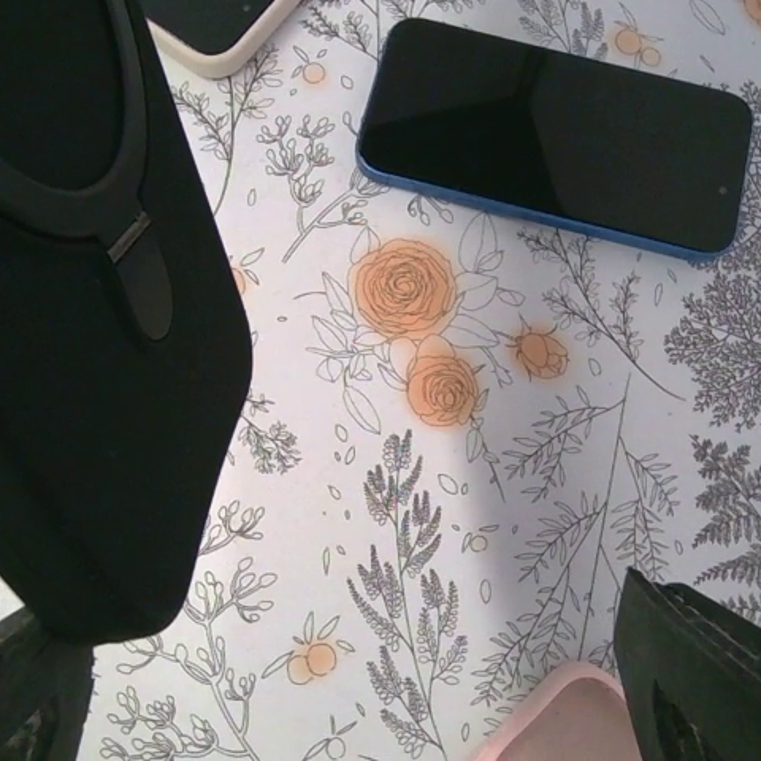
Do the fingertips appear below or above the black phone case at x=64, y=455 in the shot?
Below

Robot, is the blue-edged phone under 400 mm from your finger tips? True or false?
True

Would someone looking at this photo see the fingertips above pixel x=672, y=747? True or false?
True

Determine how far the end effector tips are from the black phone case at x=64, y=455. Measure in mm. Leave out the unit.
48

